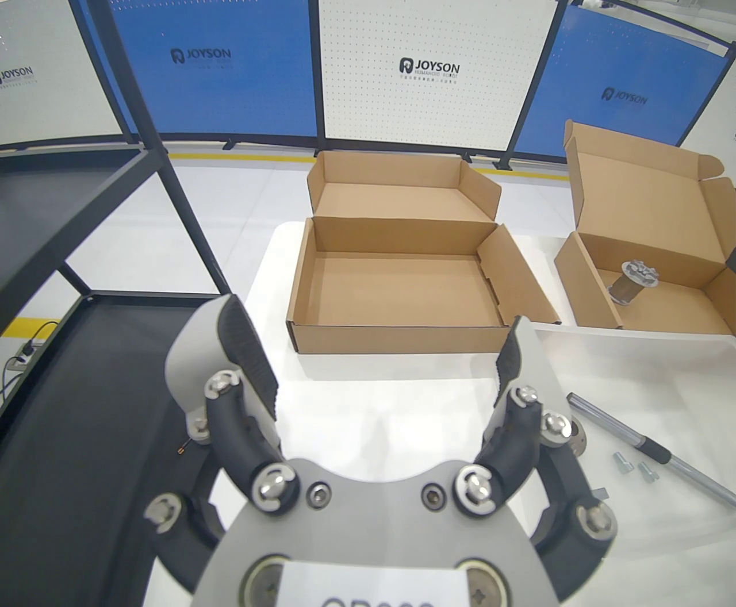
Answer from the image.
Of the surface at (242,133) and the surface at (120,225), nearest the camera position is the surface at (120,225).
As for the surface at (131,361) and the surface at (575,276), the farther away is the surface at (131,361).
As far as I can tell, the surface at (140,386) is 50.3 cm from the camera.
Measured from the camera, the surface at (636,167) is 50.8 cm away.
